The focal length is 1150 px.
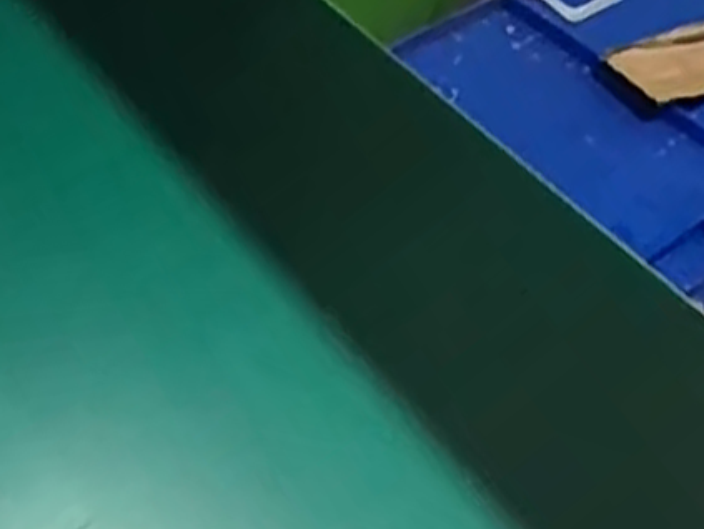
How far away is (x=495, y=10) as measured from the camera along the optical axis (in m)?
0.919

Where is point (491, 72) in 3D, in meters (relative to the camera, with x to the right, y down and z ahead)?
(0.108, -0.148, 0.885)

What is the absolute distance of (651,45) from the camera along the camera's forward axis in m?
0.872

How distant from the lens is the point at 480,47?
2.949ft

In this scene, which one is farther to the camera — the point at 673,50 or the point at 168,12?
the point at 673,50

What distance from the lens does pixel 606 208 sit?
2.637 ft

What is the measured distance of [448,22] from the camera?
2.983 feet

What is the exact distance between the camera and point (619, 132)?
2.800 ft

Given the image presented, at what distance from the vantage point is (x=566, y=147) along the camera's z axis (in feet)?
2.755

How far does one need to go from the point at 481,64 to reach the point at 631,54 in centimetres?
11.2

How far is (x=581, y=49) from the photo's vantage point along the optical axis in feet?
2.960

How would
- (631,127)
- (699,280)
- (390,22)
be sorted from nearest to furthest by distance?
(699,280), (631,127), (390,22)

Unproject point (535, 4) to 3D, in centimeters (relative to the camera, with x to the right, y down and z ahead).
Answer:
(14.9, -21.2, 93.3)

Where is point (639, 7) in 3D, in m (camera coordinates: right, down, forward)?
(0.237, -0.212, 0.946)

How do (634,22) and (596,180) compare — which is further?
(634,22)

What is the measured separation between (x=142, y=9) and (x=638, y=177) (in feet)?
1.218

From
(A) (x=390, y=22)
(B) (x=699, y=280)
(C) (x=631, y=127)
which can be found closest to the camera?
(B) (x=699, y=280)

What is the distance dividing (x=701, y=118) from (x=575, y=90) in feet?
0.311

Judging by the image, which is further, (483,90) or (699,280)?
(483,90)

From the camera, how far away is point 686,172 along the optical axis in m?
0.827

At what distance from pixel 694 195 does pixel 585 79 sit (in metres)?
0.134

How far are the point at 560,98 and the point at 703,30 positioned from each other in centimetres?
12.9

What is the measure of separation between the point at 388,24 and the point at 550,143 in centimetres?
24.8
